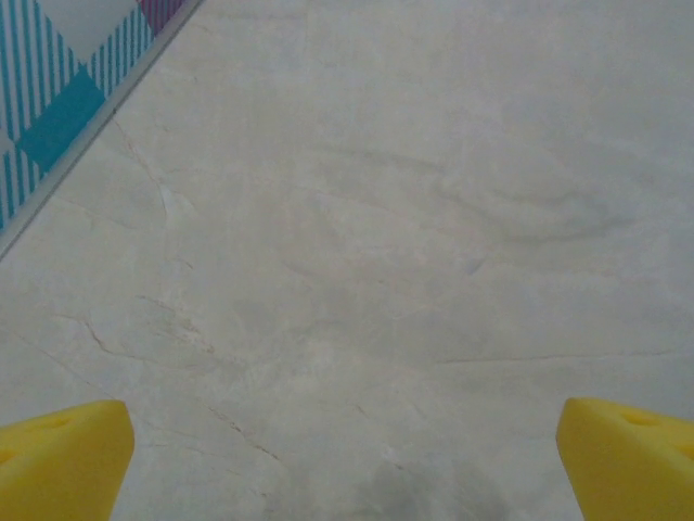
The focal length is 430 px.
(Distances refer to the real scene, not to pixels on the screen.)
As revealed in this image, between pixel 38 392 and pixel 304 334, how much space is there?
13.1 cm

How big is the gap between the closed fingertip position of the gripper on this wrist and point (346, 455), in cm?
9.5

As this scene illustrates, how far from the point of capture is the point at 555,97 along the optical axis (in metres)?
0.260

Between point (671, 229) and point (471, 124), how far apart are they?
0.119 m

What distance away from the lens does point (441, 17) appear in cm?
30.9

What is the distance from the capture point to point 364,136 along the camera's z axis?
0.260 meters

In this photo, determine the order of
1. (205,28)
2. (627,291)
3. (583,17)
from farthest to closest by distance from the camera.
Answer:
(205,28) → (583,17) → (627,291)

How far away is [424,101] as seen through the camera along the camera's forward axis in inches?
10.60

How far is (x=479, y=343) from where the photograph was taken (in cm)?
19.3

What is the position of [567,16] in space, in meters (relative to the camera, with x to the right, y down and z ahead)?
(0.159, -0.172, 0.295)

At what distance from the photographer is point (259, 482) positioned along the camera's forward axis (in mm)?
175

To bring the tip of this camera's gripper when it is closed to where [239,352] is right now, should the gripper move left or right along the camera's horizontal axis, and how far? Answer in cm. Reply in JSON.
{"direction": "left", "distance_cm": 4.9}

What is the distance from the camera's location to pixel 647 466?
0.068 metres

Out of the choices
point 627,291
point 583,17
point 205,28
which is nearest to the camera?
point 627,291

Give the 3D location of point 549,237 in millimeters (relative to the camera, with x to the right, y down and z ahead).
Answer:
(106, -13, 215)

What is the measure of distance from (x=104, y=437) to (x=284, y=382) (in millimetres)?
113

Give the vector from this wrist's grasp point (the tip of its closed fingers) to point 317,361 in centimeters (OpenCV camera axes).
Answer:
(-1.2, 1.1, 10.4)

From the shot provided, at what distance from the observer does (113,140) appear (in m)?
0.281

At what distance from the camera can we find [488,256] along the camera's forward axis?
0.213 m

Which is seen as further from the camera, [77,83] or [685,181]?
[77,83]

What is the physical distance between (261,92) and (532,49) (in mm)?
185

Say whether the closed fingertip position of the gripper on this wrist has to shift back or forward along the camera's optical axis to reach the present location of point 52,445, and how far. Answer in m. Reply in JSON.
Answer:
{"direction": "back", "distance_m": 0.022}

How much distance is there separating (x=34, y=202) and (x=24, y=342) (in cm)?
12.3

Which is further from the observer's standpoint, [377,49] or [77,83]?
[77,83]

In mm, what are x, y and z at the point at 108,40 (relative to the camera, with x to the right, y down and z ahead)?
(-201, -192, 365)

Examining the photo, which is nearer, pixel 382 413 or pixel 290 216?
pixel 382 413

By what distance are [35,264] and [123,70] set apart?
226 millimetres
